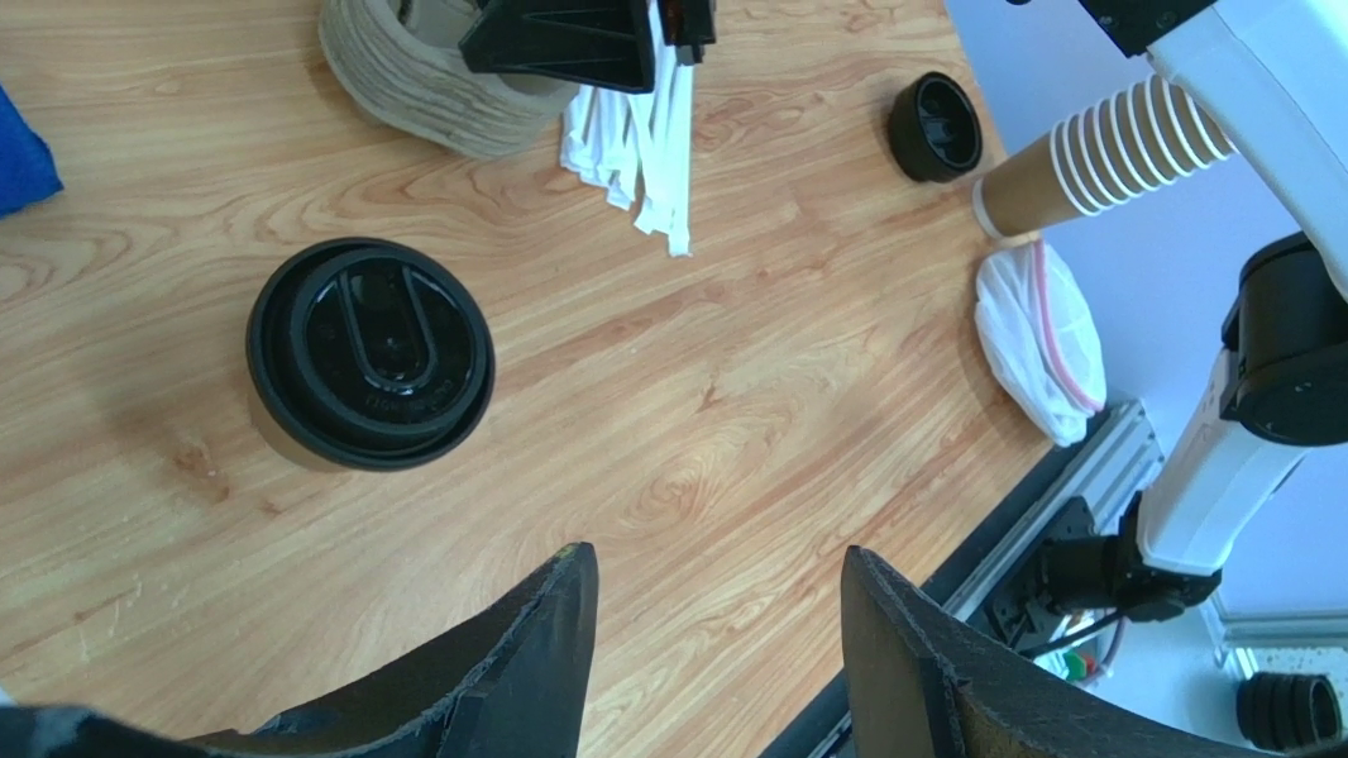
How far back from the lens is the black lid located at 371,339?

296 mm.

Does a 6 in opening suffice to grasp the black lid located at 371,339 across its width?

Yes.

